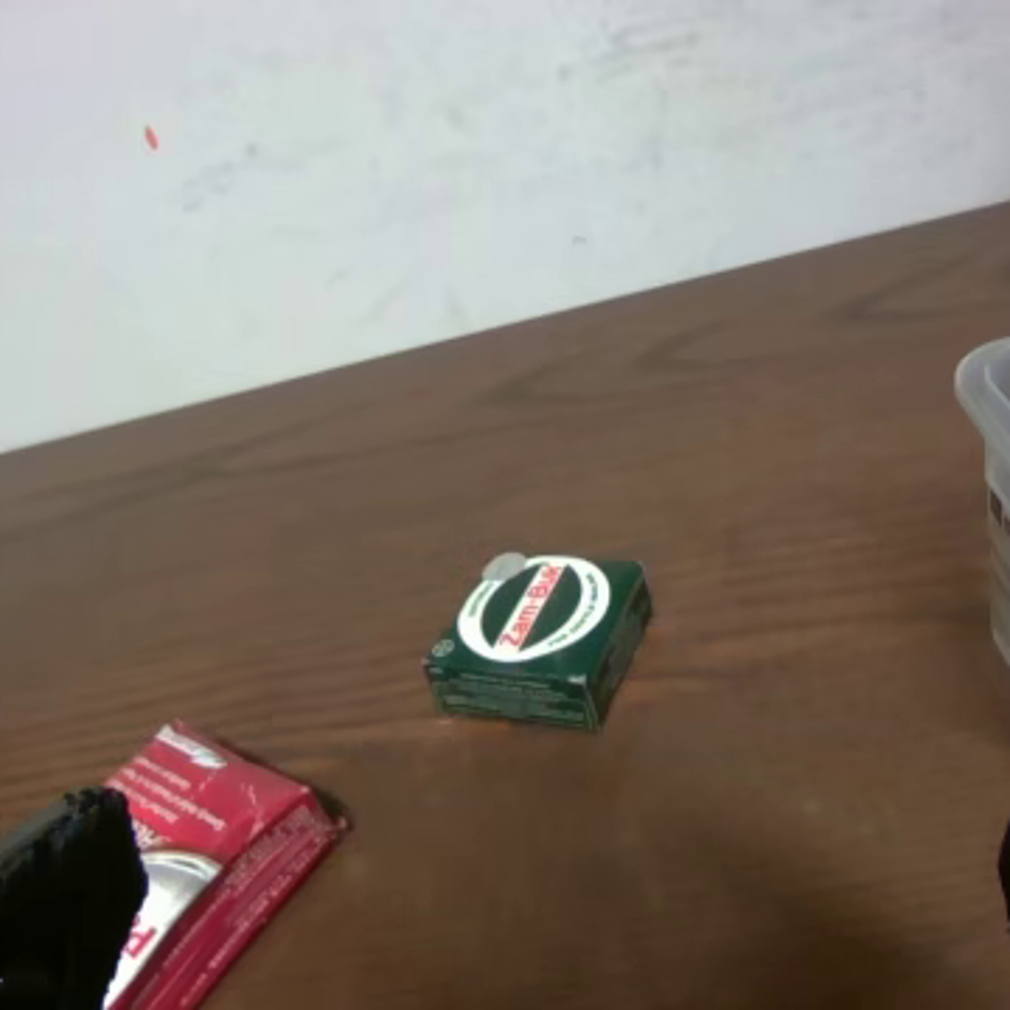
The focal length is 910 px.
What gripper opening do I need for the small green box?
6.6 centimetres
